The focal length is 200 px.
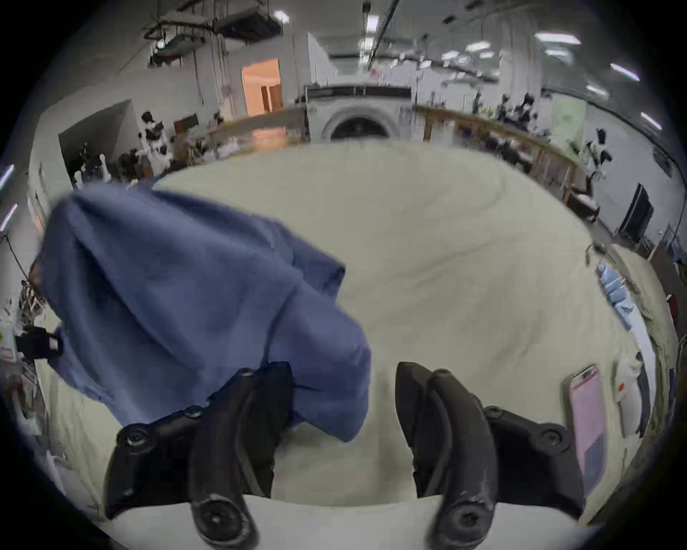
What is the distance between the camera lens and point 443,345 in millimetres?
145

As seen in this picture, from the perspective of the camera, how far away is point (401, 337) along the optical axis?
0.153 meters

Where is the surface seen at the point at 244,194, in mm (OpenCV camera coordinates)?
(-199, -161, 359)

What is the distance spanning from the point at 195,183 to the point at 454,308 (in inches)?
29.25

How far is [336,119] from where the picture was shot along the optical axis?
925 mm

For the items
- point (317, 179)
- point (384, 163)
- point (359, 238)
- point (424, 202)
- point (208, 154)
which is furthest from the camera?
point (208, 154)

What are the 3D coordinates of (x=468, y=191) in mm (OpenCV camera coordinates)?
(246, -164, 330)

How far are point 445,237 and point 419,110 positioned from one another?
3.676 feet

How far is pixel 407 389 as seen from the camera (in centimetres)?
7.7

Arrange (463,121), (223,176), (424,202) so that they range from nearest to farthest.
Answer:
(424,202), (223,176), (463,121)

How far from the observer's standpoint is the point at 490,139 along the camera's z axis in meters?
3.063

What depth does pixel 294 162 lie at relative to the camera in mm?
484

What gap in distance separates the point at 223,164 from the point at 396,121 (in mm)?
921

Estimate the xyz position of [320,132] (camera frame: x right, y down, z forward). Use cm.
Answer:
(-13.5, -82.3, 98.8)

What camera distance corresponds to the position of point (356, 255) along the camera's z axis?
0.714 feet

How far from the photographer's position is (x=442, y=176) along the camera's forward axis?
377mm

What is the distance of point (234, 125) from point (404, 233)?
4.654 feet

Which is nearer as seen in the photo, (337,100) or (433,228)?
(433,228)

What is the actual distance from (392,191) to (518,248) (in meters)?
0.221

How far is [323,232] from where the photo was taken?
24.9 centimetres

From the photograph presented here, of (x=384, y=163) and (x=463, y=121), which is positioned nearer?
(x=384, y=163)

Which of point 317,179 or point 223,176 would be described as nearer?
point 317,179

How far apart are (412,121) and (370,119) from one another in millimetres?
239
